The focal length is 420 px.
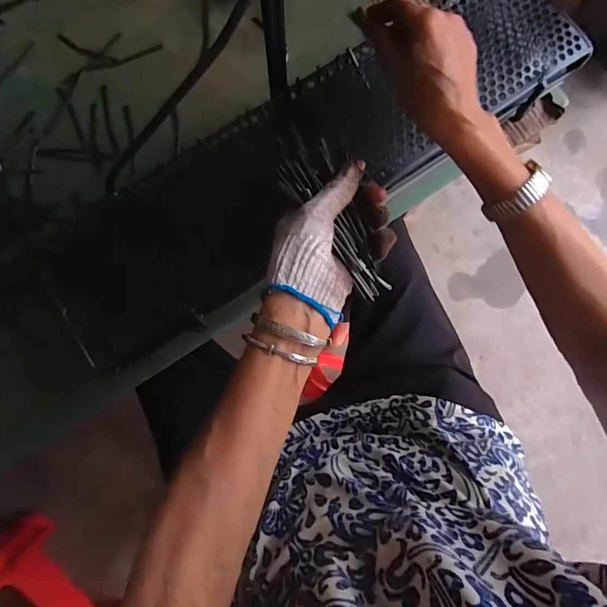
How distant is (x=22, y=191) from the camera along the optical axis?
472 mm

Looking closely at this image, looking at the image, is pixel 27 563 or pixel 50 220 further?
pixel 27 563

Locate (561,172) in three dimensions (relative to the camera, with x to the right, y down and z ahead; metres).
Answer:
(0.713, -0.367, 1.132)

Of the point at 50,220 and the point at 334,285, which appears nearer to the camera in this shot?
the point at 334,285

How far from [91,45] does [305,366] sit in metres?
0.498

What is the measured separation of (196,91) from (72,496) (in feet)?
3.547

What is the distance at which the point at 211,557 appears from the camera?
11.44 inches

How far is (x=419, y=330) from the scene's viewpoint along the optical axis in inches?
20.93

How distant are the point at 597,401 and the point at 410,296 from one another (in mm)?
230

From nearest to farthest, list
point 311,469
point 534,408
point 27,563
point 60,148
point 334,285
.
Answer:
point 334,285 → point 311,469 → point 60,148 → point 27,563 → point 534,408

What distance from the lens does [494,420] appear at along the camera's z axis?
1.642ft

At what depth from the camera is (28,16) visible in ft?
1.632

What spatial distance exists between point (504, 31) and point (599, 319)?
12.36 inches

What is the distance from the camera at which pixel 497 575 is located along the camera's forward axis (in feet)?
0.884

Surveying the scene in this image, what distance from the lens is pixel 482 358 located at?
42.51 inches

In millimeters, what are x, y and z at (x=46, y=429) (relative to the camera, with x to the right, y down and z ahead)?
(-284, 136, 480)

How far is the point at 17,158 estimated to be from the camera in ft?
1.550

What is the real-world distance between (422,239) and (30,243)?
2.972 ft

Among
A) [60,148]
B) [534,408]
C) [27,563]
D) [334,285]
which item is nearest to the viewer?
[334,285]

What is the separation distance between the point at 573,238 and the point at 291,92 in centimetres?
28.8

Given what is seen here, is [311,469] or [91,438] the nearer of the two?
[311,469]

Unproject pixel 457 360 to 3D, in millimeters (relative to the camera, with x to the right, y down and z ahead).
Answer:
(187, 66, 521)

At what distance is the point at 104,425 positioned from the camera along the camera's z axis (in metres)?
1.134
